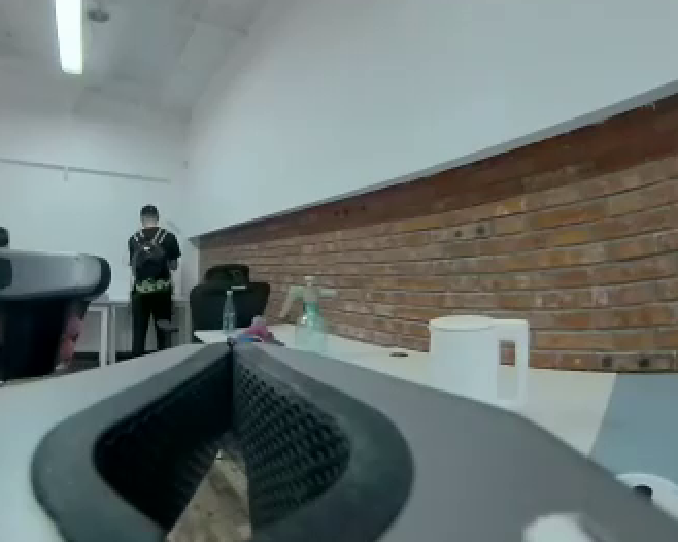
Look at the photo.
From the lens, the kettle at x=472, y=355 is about 0.614 meters away.
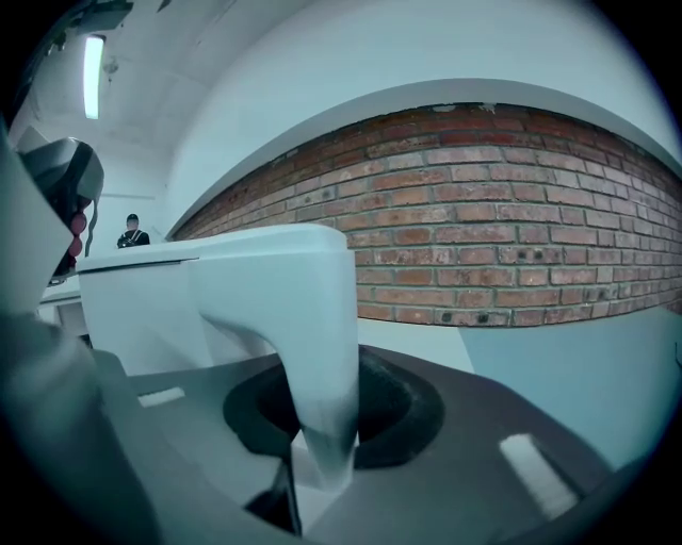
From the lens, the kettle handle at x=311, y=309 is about 0.065 meters away.
